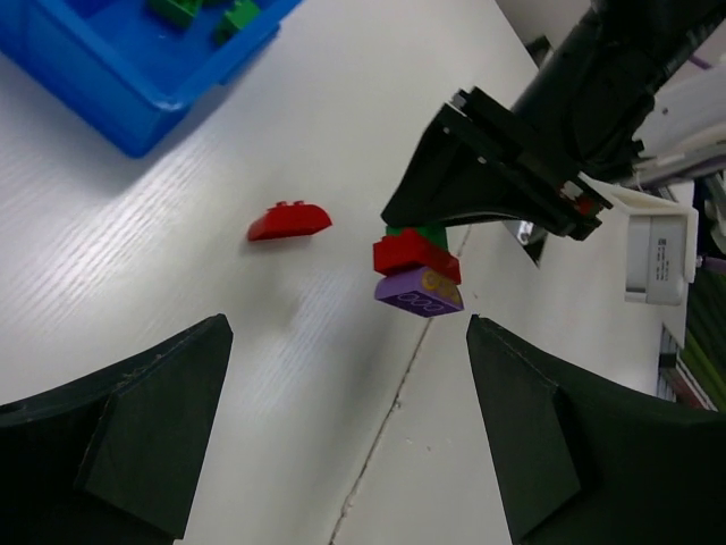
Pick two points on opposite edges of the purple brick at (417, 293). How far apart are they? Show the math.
Real span ≈ 5.1 cm
Edge pixels: (383, 300), (456, 286)
Span in pixels = √((456 − 383)² + (300 − 286)²) = 74 px
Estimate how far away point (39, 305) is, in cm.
26.2
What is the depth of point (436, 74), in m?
0.56
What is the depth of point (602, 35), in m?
0.21
